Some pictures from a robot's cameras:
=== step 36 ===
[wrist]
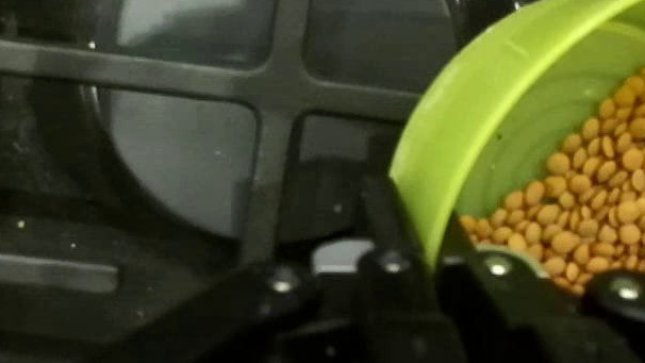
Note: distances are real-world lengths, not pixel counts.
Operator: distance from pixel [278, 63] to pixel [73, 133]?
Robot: 10.9 cm
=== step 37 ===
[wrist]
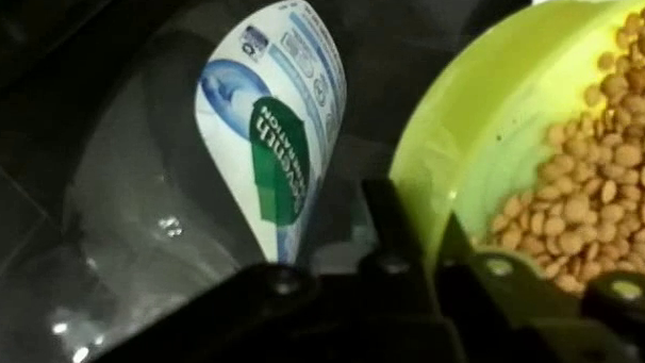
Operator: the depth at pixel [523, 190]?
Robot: 21.0 cm
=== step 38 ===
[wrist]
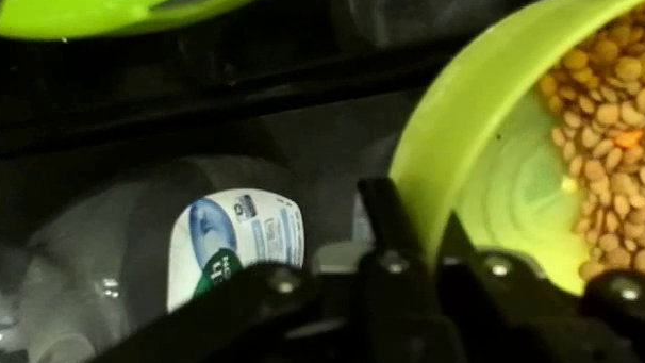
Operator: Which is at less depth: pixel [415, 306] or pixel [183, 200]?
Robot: pixel [415, 306]
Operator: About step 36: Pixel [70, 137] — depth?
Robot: 28.1 cm
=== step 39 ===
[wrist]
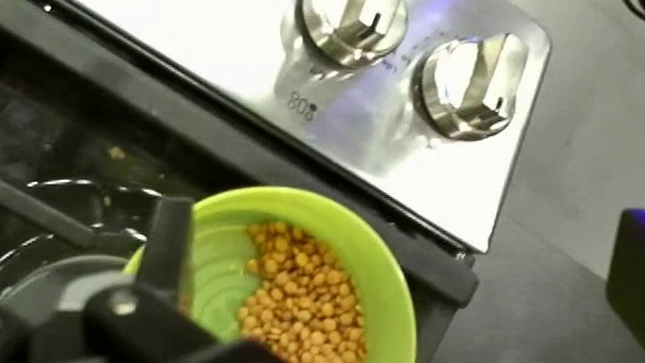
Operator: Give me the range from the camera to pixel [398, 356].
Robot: 31.8 cm
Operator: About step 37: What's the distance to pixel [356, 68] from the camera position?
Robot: 34.2 cm
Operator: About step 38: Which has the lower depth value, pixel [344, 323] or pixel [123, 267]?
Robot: pixel [344, 323]
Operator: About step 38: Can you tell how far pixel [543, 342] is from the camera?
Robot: 10.3 cm
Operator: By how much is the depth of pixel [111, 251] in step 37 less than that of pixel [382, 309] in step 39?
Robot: 12.3 cm
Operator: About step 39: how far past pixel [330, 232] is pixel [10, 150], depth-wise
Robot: 4.8 cm
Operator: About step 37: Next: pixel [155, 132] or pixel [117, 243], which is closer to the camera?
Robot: pixel [117, 243]
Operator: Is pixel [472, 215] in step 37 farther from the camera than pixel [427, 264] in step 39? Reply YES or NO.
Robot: NO
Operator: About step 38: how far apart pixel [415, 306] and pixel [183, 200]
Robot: 17.8 cm
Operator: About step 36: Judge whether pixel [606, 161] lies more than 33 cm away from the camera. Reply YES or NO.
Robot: NO
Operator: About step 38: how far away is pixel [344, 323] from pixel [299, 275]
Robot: 1.0 cm
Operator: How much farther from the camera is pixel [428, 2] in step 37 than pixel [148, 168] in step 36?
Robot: 7.5 cm
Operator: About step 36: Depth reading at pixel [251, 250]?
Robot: 21.9 cm
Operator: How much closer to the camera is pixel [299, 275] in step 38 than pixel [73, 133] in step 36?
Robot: 15.7 cm
